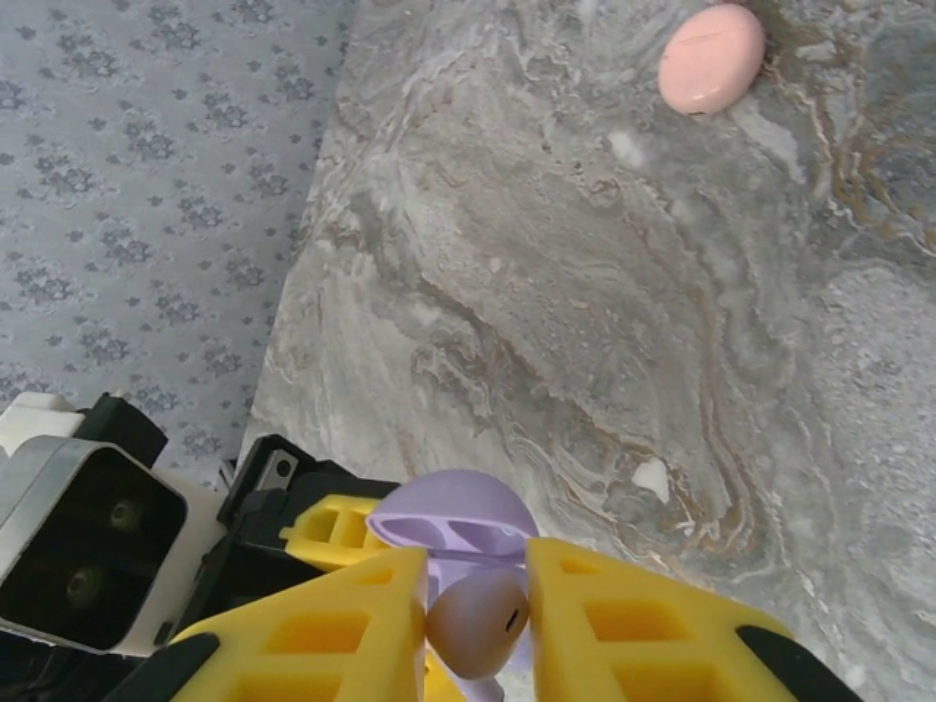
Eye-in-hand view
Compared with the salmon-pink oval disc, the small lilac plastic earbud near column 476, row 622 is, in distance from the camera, closer.
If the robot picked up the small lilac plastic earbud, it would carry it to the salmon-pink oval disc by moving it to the right in the frame.
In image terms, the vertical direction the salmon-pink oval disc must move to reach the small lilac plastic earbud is down.
